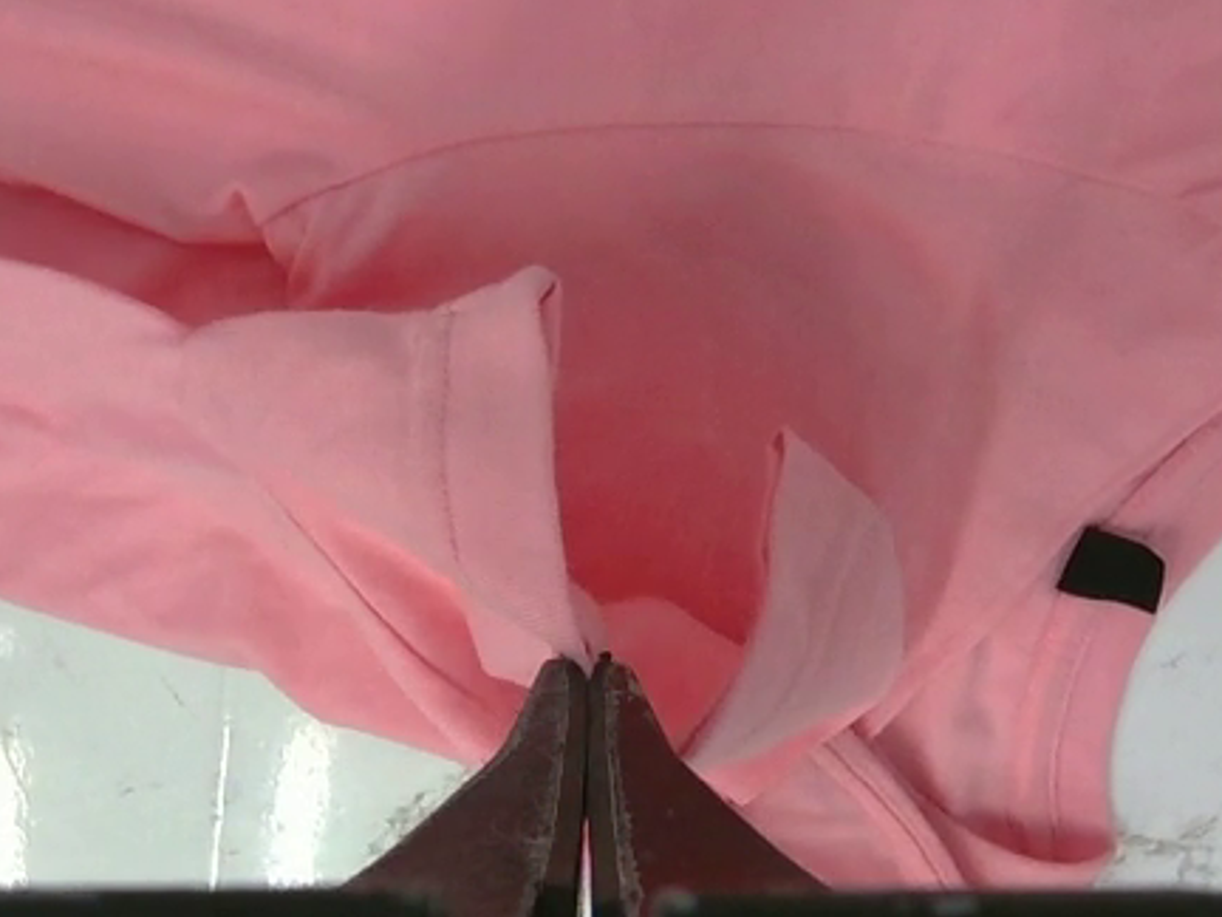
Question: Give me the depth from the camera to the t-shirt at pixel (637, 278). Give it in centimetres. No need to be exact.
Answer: That's 24 cm.

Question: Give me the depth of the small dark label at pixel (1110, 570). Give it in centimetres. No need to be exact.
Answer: That's 24 cm.

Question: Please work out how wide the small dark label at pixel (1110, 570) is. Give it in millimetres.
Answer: 21 mm or so.

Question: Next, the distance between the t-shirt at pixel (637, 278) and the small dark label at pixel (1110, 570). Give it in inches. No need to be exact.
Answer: ~5 in

